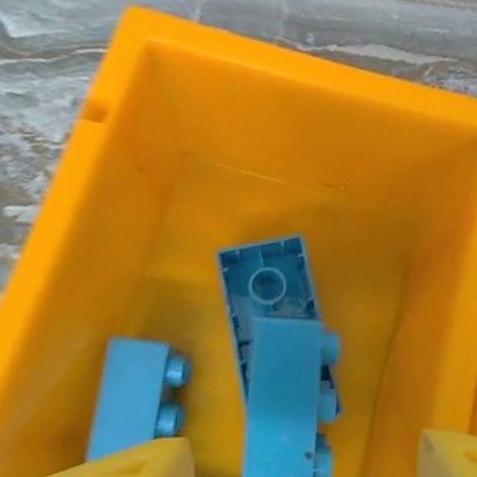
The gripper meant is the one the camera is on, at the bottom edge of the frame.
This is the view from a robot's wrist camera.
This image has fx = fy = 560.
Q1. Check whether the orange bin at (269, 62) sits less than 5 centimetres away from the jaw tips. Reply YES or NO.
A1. NO

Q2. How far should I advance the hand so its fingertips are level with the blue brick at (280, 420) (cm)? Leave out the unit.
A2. 4.8

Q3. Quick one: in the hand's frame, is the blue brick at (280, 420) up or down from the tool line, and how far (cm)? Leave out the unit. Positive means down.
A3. 3.5

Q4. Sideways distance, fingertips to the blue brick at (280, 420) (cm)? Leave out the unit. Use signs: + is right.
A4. -0.6

